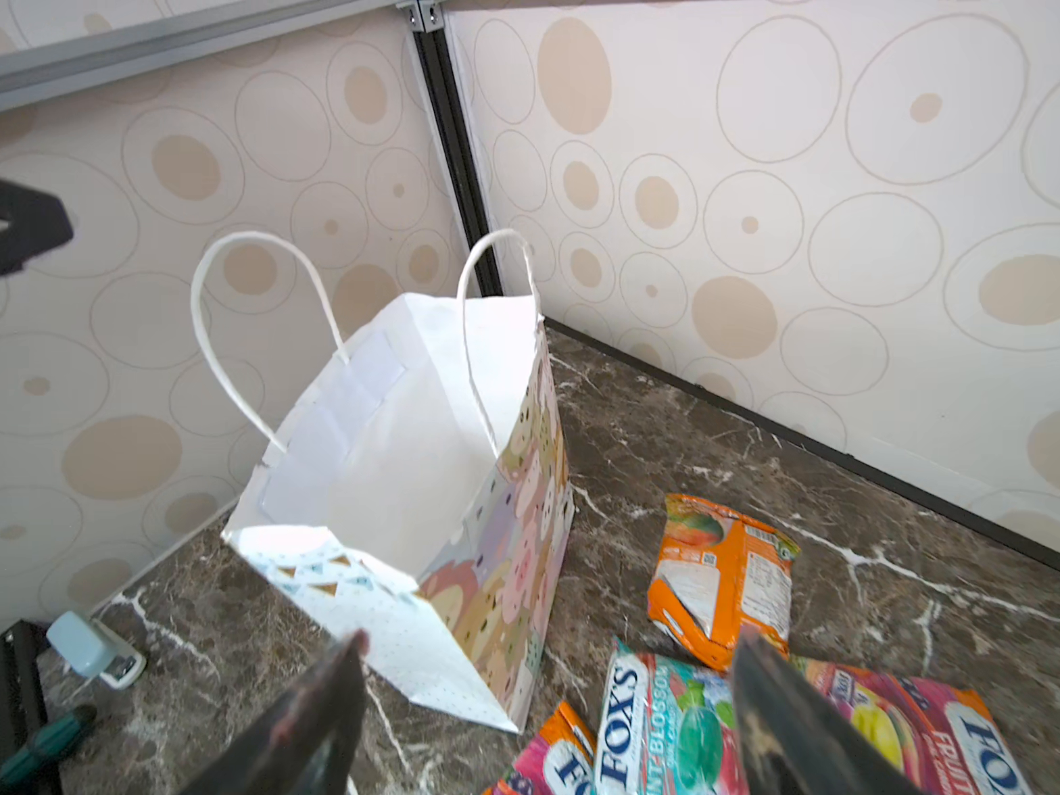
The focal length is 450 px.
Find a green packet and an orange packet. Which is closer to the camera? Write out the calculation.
Green packet: at (667, 764), depth ≈ 32.9 cm
Orange packet: at (721, 581), depth ≈ 40.1 cm
Comparison: 32.9 < 40.1
Closer: green packet
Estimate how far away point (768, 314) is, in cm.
52.1
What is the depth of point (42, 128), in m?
0.394
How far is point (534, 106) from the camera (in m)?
0.570
